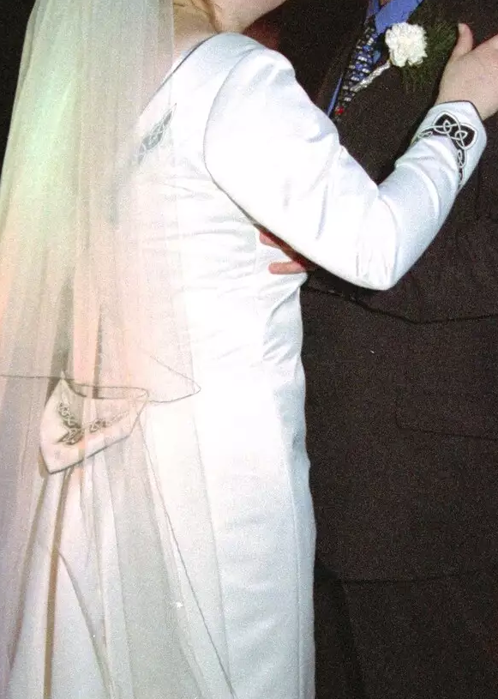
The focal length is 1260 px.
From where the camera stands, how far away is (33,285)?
1.65 m

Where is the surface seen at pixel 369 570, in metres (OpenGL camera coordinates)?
(0.18, -0.33, -1.87)

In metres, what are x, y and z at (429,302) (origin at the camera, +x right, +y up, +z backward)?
(0.25, 0.07, -1.77)

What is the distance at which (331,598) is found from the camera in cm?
227

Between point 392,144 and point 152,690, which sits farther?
point 392,144

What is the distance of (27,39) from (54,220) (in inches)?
10.5

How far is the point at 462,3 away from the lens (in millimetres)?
1916

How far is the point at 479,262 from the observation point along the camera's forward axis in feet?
5.77

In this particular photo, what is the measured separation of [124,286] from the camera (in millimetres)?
1589

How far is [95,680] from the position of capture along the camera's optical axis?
1.66 meters

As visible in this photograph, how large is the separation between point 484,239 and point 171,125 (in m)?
0.48

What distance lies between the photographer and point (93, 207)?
5.22 feet

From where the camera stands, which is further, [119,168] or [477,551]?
[477,551]

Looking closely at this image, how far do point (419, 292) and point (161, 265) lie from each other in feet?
1.29

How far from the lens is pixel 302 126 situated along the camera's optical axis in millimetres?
1550

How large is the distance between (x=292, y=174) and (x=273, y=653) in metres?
0.66

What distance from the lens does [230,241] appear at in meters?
1.64

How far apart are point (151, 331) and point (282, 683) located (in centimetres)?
53

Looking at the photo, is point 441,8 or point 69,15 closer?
point 69,15

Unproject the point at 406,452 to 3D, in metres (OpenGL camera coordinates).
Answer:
(0.23, -0.15, -1.86)

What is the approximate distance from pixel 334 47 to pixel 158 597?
221 centimetres
